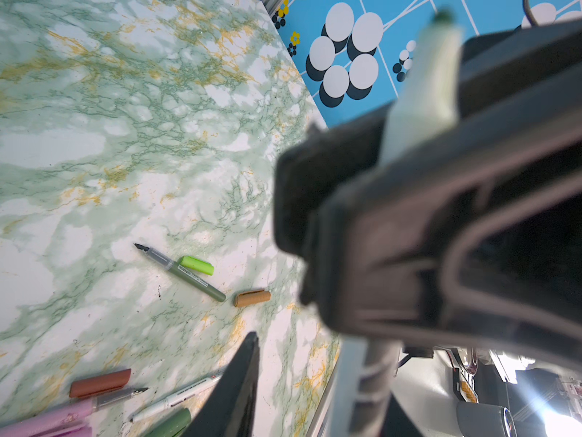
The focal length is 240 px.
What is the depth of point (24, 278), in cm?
20.9
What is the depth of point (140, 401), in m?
0.236
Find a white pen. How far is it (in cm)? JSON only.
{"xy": [206, 383], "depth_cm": 27.2}
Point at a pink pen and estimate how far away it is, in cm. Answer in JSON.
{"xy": [60, 417], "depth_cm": 19.3}
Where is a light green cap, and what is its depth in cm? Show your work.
Pixel: (201, 266)
Opposite edges: (180, 259), (213, 270)
Size in pixels = √((213 - 180)² + (270 - 259)²) = 35 px
Physical size ≈ 4.2 cm
Depth = focal length · physical size / size in pixels = 240 · 4.2 / 35 = 28.8 cm
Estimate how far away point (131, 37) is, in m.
0.345
